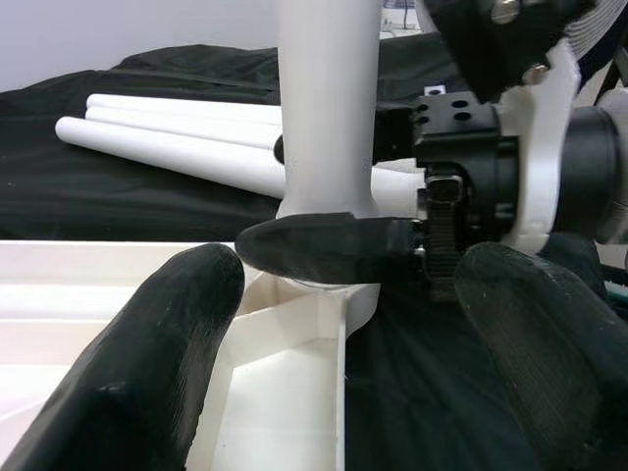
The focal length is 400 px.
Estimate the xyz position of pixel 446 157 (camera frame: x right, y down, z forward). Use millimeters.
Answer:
(41, -25, 127)

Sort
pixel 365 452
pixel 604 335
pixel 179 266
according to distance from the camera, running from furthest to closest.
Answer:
pixel 365 452, pixel 179 266, pixel 604 335

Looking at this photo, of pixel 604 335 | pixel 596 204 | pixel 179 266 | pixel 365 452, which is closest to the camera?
pixel 604 335

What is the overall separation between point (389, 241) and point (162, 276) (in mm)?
71

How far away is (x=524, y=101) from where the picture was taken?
4.49 inches

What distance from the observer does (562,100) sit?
10.7cm

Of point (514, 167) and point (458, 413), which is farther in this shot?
point (458, 413)

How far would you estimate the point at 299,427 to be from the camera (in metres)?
0.171

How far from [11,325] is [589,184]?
25.0 centimetres

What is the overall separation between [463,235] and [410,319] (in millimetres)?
111

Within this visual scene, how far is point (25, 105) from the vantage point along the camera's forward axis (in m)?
0.506

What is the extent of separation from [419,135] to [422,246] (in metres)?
0.036

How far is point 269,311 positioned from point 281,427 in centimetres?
5.1

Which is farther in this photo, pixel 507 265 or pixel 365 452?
pixel 365 452

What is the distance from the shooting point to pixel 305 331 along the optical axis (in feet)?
0.659

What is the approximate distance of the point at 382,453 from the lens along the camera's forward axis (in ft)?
0.548

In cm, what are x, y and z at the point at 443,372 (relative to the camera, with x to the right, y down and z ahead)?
(6.3, 6.9, 19.9)

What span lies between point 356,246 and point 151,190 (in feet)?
0.866

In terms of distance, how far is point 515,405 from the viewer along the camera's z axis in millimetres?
76

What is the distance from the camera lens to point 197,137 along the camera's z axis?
13.80 inches

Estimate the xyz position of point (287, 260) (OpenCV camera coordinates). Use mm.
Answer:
(-10, 8, 127)

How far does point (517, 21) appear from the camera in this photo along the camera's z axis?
0.087m

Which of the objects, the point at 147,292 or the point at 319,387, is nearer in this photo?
the point at 147,292
